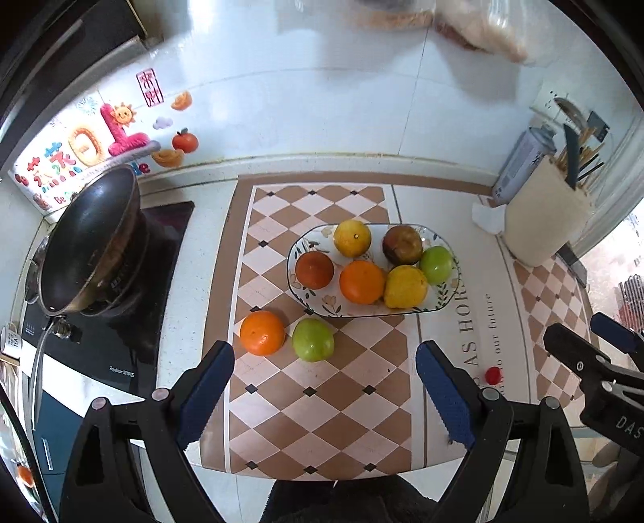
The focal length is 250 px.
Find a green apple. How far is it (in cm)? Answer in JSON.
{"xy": [312, 336], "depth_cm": 29.6}
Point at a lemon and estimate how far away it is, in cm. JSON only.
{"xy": [405, 287], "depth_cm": 31.2}
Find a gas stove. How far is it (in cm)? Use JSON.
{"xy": [126, 347], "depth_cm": 31.7}
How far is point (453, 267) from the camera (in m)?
0.364
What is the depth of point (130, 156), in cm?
38.3
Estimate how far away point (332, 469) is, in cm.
25.7
